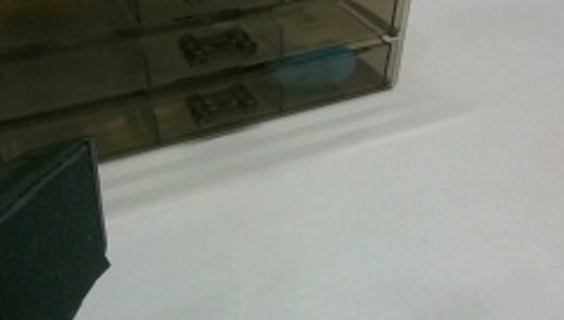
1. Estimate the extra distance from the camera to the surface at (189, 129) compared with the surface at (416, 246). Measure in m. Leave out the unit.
0.046
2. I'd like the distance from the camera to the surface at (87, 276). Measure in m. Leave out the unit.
0.084
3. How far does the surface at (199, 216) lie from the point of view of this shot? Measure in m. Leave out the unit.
0.237
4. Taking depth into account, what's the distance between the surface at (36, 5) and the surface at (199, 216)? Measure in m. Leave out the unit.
0.112
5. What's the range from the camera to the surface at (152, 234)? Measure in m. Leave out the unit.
0.228
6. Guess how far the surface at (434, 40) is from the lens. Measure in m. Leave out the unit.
0.372
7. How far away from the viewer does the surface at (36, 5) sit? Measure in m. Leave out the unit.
0.204
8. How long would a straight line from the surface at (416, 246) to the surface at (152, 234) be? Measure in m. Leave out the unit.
0.118
